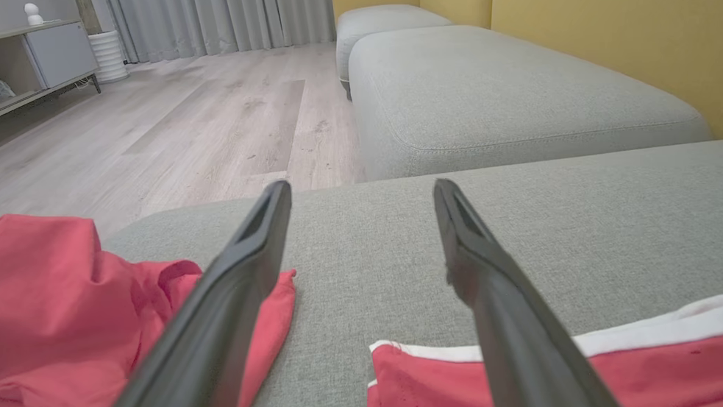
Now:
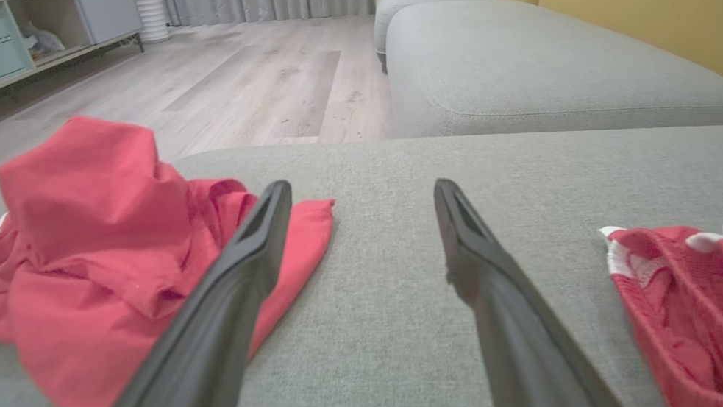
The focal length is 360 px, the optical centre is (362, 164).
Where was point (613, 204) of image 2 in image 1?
[575, 249]
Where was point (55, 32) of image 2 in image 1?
[4, 78]
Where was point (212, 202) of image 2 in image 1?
[163, 288]
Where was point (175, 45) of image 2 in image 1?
[134, 84]
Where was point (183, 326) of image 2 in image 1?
on the gripper
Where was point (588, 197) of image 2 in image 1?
[551, 243]
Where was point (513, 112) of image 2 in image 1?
[474, 144]
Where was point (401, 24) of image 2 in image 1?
[361, 55]
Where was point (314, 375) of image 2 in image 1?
out of view
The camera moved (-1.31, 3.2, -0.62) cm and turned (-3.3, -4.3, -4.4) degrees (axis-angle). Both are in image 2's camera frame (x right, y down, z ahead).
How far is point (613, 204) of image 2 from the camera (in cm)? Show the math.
Same point in image 1: (575, 249)
Lens distortion: small
Without the rotation = (575, 249) rotated by (3.3, 4.3, 4.4) degrees = (603, 249)
Shift in y = 249 − 204 = 45 px
Pixels from centre = 249 − 164 = 85 px
Depth = (focal length × move down − pixels from centre × move ahead) / shift = (360 × 3.2 − 85 × (-0.62)) / 45 = (1152 − (-52.7)) / 45 = 1204.7 / 45 = 26.8 cm
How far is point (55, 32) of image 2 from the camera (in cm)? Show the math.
Same point in image 1: (4, 78)
Lens distortion: too large to triangulate
Depth ≈ 207.2 cm
